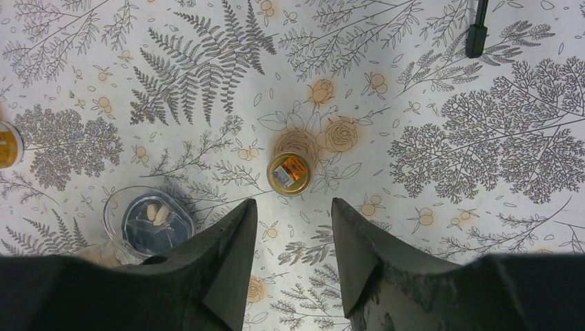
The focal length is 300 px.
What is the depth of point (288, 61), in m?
0.247
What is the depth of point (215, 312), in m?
0.076
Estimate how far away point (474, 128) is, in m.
0.229
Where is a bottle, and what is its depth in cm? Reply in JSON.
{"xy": [11, 141], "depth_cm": 30.3}
